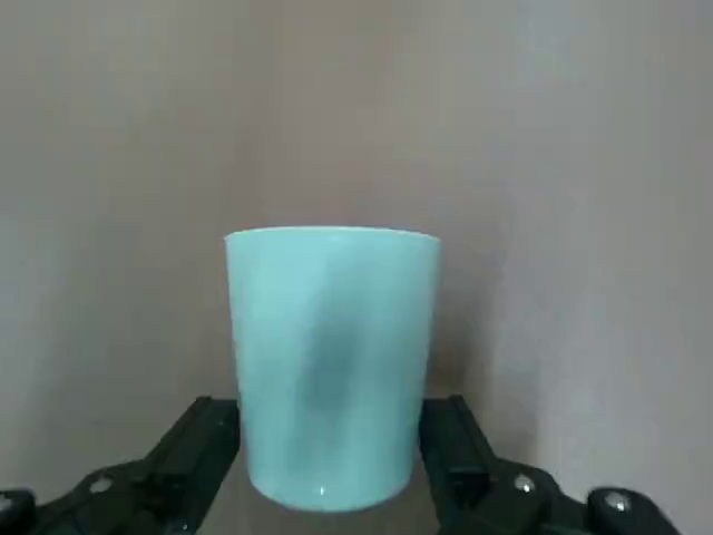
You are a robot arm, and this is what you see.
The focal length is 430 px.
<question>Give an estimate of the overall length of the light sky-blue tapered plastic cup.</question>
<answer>~8cm.</answer>
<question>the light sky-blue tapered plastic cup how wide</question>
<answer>~6cm.</answer>
